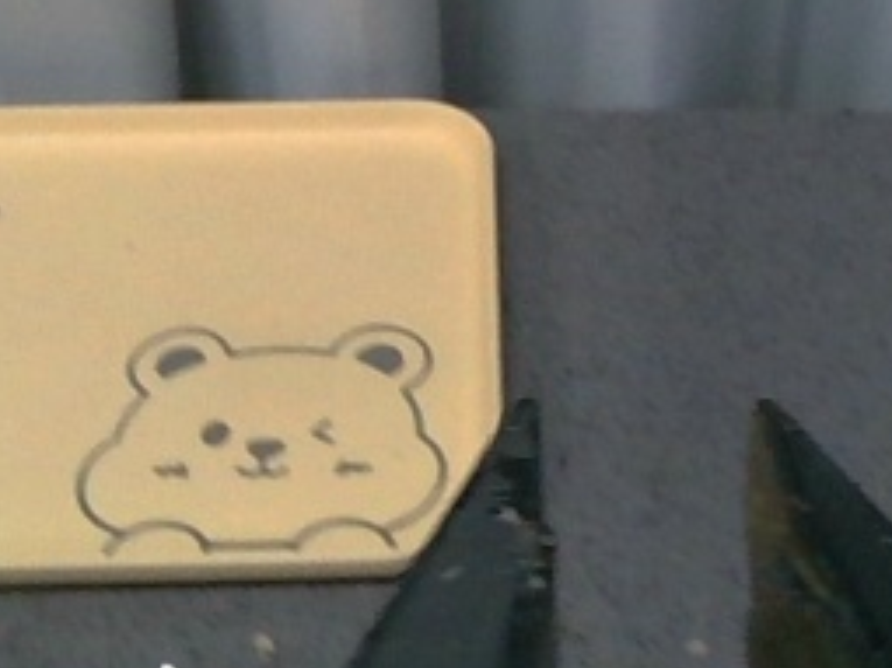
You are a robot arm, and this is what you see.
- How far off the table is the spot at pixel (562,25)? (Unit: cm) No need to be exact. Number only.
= 3
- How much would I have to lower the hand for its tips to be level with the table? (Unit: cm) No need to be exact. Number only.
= 23
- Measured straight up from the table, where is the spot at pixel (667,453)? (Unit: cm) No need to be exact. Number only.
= 0
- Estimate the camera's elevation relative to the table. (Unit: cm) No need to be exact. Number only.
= 30
